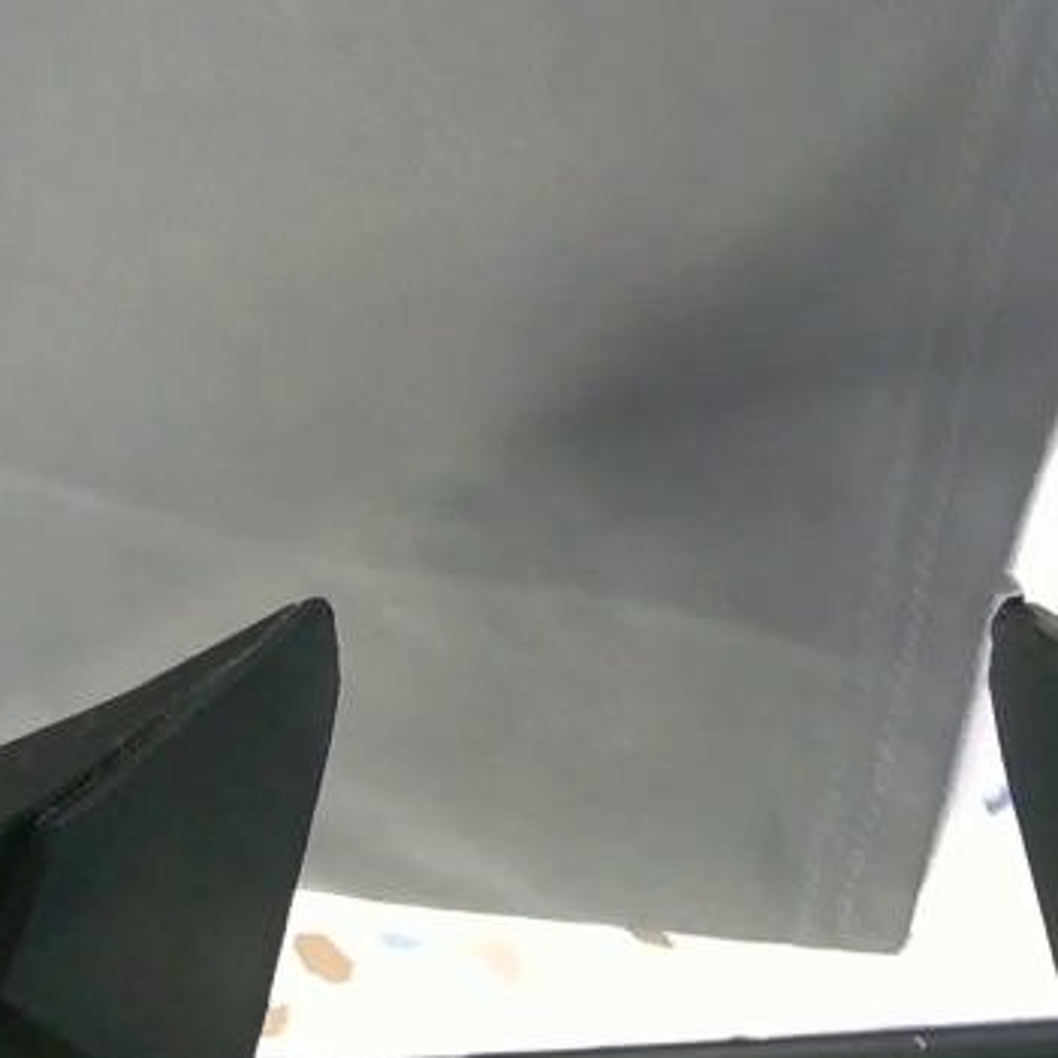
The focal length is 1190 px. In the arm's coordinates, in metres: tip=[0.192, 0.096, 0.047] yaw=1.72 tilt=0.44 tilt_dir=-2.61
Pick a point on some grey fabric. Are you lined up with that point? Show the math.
Grey fabric: at (522, 203)
Spot straight below the gripper: (708, 491)
Offset right in the picture: about -0.026 m
Offset up in the picture: about 0.044 m
Picture right, in the arm's axes = (cos(yaw), sin(yaw)) = (cos(1.72), sin(1.72)) = (-0.149, 0.989)
Picture up, in the arm's axes = (-sin(yaw), cos(yaw)) = (-0.989, -0.149)
Move = offset right * picture right + offset up * picture up = -0.026 * (-0.149, 0.989) + 0.044 * (-0.989, -0.149) = (-0.040, -0.032) m
New position = tip + move = (0.192, 0.096) + (-0.040, -0.032) = (0.152, 0.064) m
Length of the move = sqrt((-0.040)^2 + (-0.032)^2) = 0.051 m
Lined up (within 0.02 m)? 0.051 >= 0.02, so no
